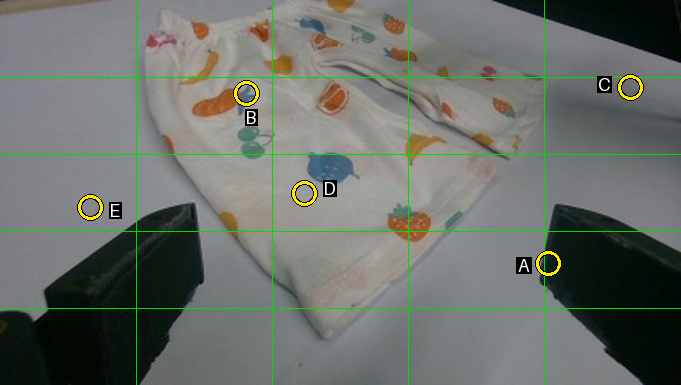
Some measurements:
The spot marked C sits 370 mm from the camera.
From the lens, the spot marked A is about 78 mm away.
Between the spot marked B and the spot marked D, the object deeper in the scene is the spot marked B.
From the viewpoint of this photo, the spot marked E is 170 mm away.
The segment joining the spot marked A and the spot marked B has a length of 220 mm.
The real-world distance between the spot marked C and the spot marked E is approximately 494 mm.
